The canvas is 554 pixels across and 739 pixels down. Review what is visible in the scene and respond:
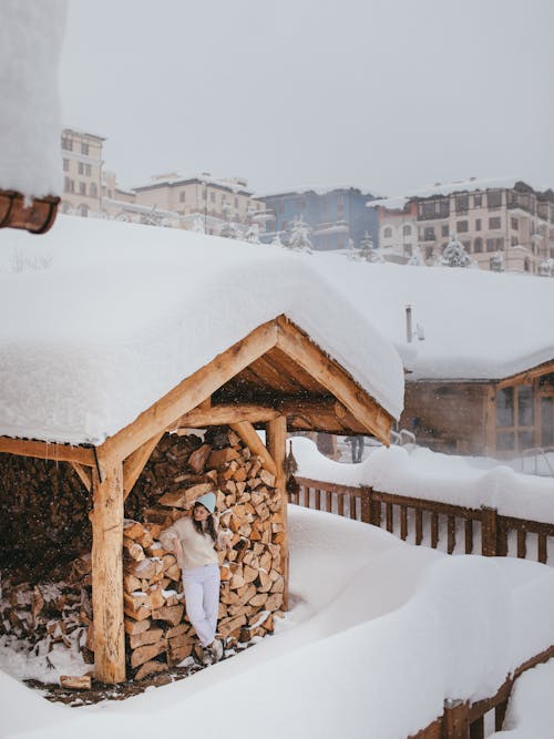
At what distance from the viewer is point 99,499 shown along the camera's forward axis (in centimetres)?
410

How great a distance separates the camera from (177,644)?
16.1 feet

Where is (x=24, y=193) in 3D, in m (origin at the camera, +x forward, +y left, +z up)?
(1.56, 0.63, 0.44)

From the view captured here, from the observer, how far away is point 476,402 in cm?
1511

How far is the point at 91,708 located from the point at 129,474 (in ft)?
4.82

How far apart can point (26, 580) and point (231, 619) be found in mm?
1944

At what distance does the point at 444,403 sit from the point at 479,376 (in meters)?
1.55

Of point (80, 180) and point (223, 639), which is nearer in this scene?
point (223, 639)

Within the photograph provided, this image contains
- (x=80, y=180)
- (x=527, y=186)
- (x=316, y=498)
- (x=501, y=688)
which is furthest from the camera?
(x=80, y=180)

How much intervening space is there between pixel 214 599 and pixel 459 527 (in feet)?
10.0

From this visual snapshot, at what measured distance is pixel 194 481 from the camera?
5.41 m

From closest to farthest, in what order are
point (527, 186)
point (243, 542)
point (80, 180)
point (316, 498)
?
point (243, 542), point (316, 498), point (527, 186), point (80, 180)

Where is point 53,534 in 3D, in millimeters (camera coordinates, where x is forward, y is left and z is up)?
(6293, 2254, -1667)

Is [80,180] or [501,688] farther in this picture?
[80,180]

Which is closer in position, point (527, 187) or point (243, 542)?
point (243, 542)

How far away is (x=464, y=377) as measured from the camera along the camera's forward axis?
14766mm

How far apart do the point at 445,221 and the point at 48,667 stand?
47564mm

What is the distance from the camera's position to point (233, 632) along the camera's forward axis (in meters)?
5.35

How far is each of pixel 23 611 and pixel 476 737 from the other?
3751 millimetres

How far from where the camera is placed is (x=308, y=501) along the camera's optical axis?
8.46 meters

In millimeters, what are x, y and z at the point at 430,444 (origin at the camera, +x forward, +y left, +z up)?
(16109, -3966, -1947)

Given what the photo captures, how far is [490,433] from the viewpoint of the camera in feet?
48.8

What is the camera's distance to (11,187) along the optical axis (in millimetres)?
1538
